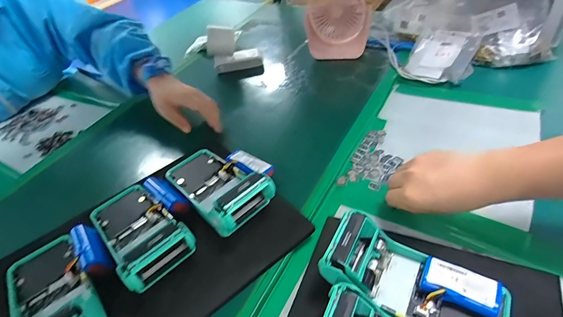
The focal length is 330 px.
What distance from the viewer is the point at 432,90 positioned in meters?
0.630

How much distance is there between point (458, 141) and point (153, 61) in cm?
52.6

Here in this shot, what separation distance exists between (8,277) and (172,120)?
29.9 cm

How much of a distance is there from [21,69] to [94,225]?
0.489 metres

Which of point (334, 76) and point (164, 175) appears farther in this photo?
point (334, 76)

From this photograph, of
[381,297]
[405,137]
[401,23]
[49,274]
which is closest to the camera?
[381,297]

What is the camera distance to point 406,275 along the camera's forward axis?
14.04 inches

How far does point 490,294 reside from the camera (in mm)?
303

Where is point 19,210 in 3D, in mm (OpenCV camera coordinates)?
(-556, 111, 701)

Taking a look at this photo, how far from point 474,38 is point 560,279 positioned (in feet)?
1.679

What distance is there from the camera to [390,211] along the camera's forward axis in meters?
0.432

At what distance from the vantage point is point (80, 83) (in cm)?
88.7

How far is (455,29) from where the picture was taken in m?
0.713

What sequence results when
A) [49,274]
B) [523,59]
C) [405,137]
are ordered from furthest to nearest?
1. [523,59]
2. [405,137]
3. [49,274]

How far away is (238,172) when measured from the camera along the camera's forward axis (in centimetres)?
46.4

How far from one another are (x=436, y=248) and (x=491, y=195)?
0.089 metres

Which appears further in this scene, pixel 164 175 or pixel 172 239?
pixel 164 175

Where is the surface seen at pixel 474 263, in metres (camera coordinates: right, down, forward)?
(0.214, 0.116, 0.365)

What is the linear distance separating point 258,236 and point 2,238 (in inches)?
22.98

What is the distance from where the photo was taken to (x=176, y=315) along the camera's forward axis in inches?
14.08

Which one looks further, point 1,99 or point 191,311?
point 1,99

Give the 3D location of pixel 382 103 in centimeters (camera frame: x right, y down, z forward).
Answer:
(18.8, -10.1, 61.3)

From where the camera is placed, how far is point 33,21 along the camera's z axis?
64.3 centimetres
